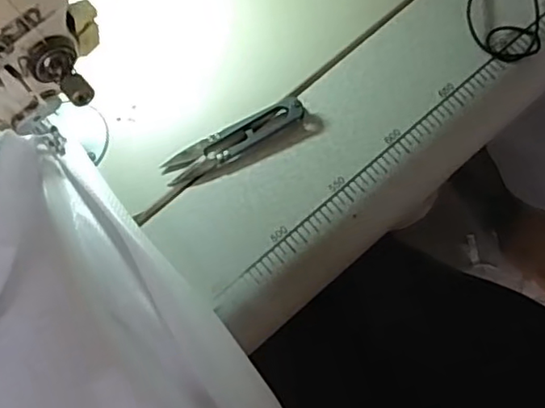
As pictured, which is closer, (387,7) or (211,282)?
(211,282)

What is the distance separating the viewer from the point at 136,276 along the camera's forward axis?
0.397 meters

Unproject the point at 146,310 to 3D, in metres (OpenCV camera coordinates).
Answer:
(-0.079, 0.067, 0.393)

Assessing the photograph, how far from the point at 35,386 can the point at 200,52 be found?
25.5 centimetres

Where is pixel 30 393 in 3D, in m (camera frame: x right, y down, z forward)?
(-0.142, 0.112, 0.370)

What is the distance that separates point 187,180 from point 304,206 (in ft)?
0.272

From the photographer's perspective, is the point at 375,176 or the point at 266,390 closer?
the point at 266,390

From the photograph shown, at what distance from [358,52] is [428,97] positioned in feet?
0.199

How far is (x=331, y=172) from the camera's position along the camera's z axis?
1.353 ft

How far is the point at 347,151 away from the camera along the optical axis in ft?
1.362

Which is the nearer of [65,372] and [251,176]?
[65,372]

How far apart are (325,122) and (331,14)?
0.086 m

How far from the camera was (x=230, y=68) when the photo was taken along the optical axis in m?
0.454

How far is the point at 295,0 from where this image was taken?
46.3cm

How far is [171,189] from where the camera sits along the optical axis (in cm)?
42.3

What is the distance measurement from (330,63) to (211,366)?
0.225 metres

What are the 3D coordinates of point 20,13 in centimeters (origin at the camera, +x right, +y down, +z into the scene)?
(-11.5, -8.7, 29.0)

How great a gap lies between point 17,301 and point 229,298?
131 millimetres

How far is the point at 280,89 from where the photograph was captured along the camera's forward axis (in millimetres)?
440

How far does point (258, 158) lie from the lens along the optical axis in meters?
0.424

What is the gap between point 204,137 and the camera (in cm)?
43.1

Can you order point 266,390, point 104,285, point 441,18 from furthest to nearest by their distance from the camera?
point 441,18 > point 104,285 > point 266,390

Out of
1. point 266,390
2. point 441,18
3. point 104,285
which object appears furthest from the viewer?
point 441,18
